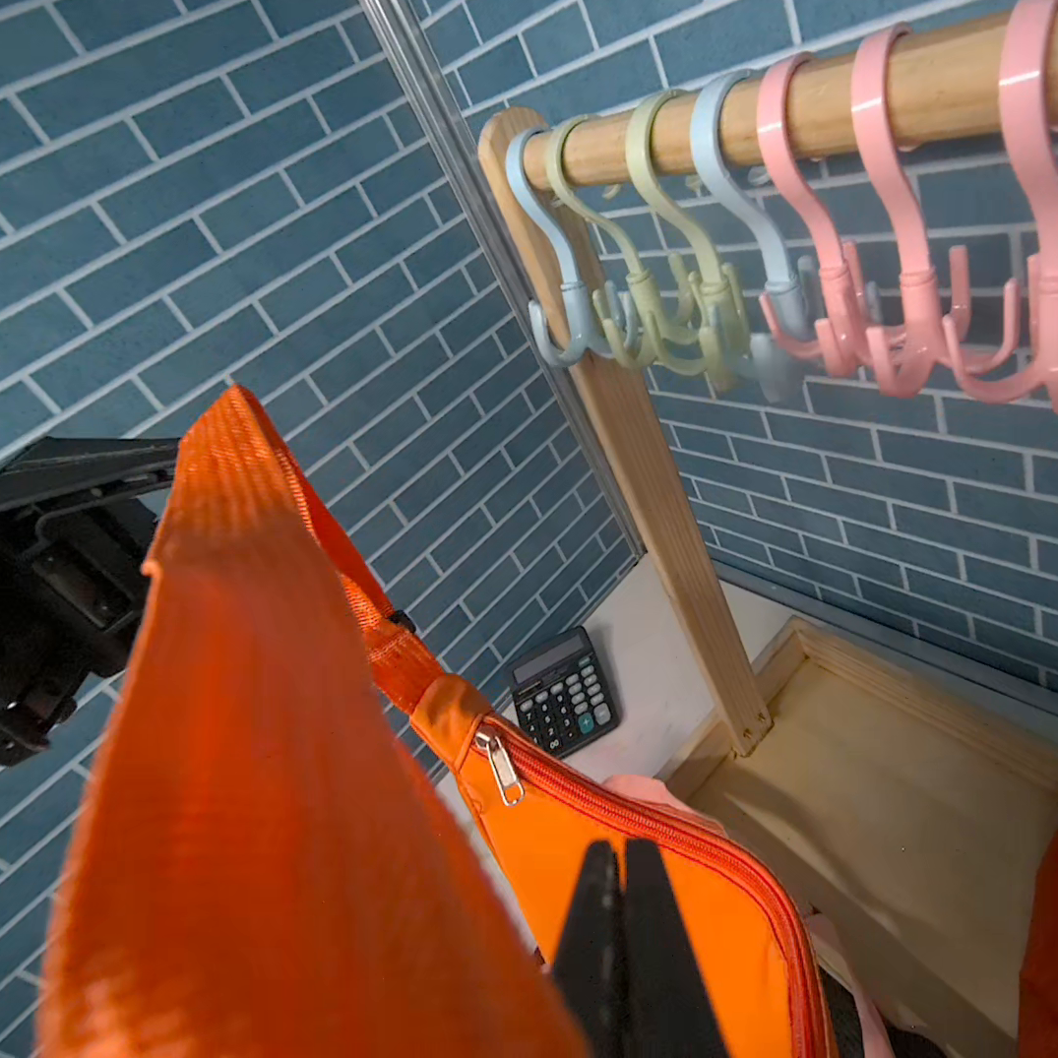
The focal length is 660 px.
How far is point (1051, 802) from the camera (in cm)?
54.0
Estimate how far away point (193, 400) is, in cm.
63.4
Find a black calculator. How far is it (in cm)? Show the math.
Position in the image: (561, 686)
Edges: (537, 645), (583, 744)
Span in the image = √((583 - 537)² + (744 - 645)²) = 109 px
Real span ≈ 13.7 cm
Depth = focal length × real span / span in the image = 660 × 13.7 / 109 = 83.0 cm
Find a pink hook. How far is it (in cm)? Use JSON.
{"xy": [902, 371], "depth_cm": 25.5}
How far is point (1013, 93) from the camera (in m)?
0.172
